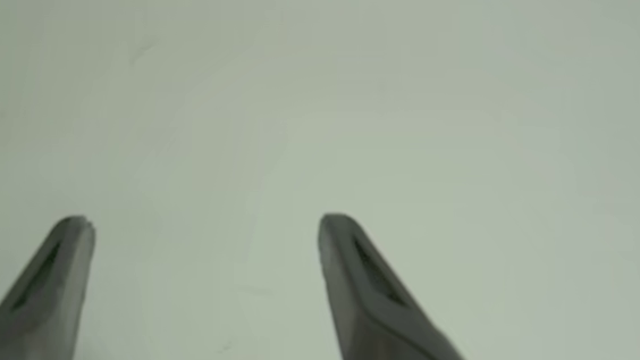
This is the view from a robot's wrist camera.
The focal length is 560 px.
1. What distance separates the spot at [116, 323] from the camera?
28.6 inches
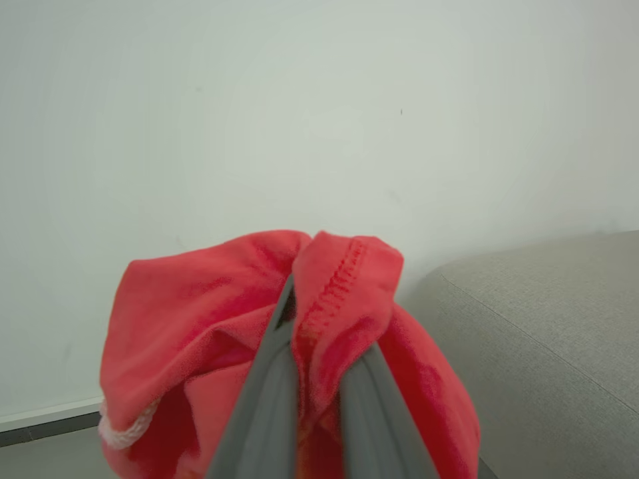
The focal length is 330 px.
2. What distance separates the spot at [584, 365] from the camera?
16.2 inches
